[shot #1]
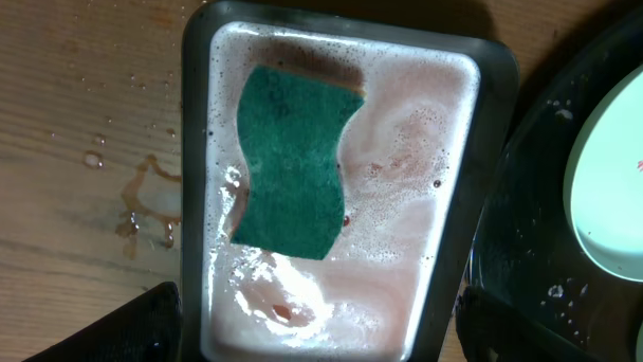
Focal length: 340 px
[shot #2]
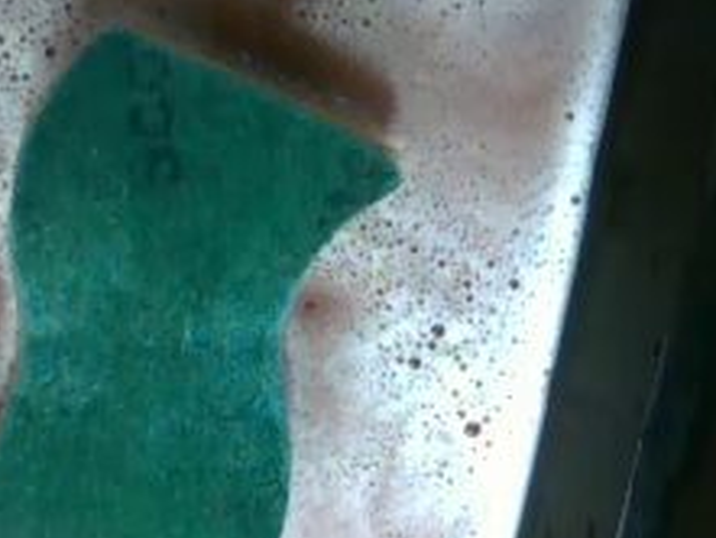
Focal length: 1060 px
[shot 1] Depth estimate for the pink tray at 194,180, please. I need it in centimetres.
approx. 23.1 cm
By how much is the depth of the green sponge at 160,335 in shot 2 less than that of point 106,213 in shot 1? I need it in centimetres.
3.3 cm
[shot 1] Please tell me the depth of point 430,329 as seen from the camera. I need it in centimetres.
approx. 28.0 cm
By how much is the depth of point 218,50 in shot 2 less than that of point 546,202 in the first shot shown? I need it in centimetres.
4.4 cm
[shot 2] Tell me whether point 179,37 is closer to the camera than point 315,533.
yes
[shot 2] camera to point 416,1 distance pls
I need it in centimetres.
approx. 22.1 cm
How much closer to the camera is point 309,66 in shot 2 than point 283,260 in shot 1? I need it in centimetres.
4.1 cm
